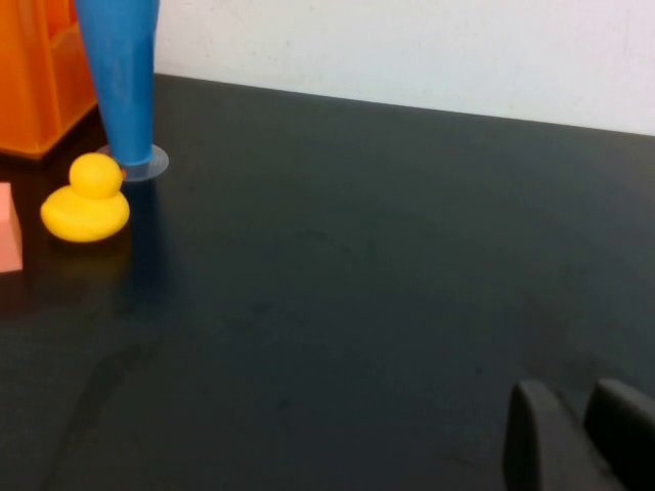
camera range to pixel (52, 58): 408 mm
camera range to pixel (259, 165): 471 mm
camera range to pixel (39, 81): 402 mm
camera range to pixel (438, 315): 376 mm
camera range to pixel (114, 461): 277 mm
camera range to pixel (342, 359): 339 mm
